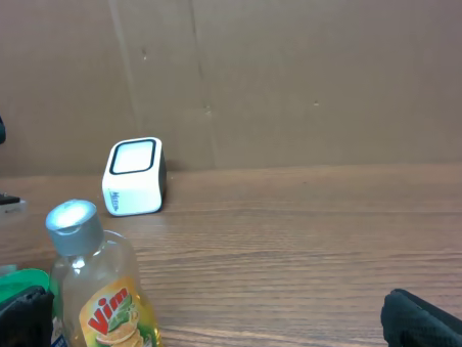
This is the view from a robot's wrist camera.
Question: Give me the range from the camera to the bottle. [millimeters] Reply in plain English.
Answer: The camera is 221 millimetres from the bottle.

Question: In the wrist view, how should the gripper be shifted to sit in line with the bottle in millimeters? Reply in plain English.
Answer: Approximately 83 millimetres to the left and 95 millimetres down.

